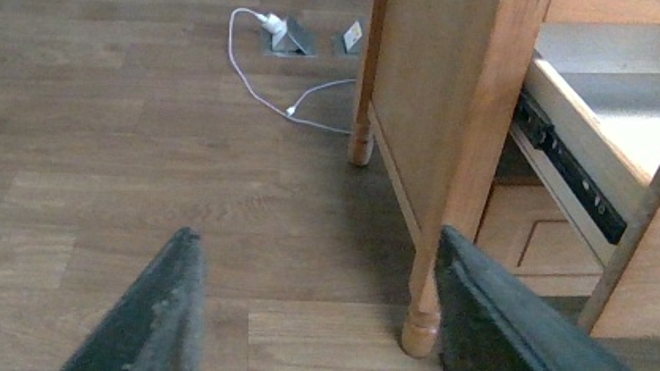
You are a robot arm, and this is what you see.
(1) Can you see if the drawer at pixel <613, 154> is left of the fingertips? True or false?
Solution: False
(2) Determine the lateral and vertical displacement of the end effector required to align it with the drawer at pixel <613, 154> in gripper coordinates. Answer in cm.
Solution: Right 22.0 cm, down 14.1 cm
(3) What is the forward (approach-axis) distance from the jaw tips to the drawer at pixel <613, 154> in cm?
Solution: 25.4 cm
